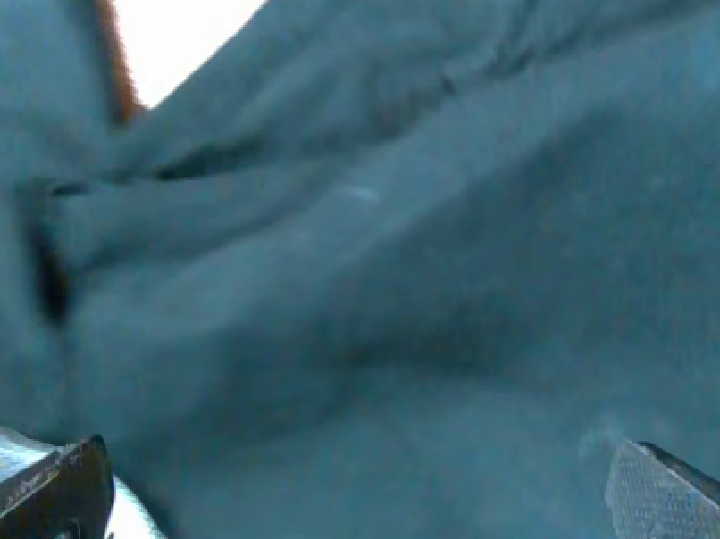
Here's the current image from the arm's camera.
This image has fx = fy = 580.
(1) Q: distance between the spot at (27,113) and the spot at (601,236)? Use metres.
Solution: 0.233 m.
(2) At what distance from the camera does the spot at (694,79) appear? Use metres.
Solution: 0.170 m.
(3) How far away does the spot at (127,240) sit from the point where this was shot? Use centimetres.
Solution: 21.9 cm.
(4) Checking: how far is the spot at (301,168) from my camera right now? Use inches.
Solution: 8.0 in.
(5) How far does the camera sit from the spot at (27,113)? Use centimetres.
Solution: 24.6 cm.
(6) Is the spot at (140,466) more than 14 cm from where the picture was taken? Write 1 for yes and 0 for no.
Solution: 1
